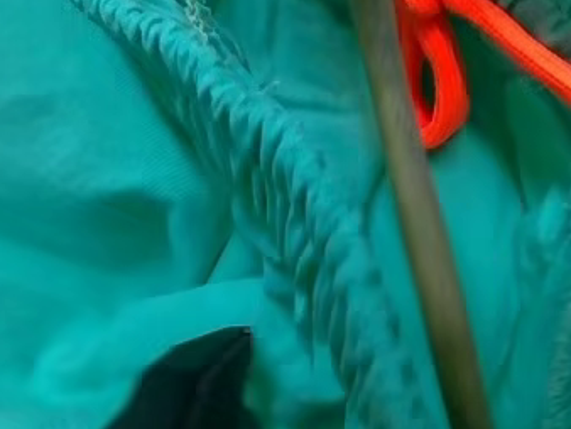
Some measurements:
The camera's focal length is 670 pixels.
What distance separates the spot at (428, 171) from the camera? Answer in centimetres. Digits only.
9.4

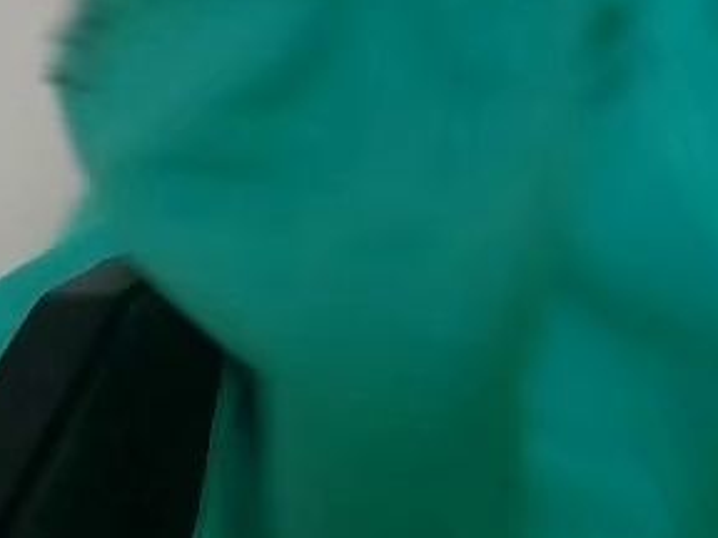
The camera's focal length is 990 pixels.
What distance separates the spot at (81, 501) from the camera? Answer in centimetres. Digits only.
7.2

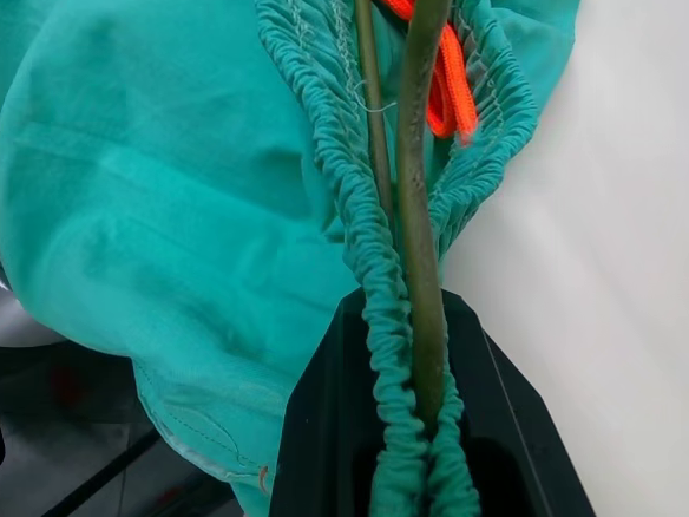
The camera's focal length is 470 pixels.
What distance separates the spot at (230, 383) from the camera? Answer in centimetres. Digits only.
10.6

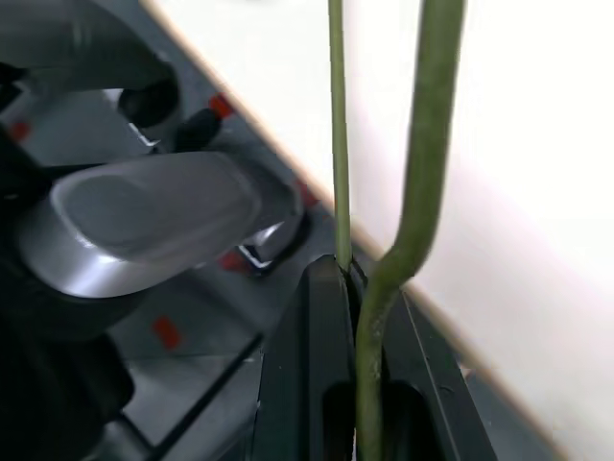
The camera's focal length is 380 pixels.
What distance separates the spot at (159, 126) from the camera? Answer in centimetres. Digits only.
62.1

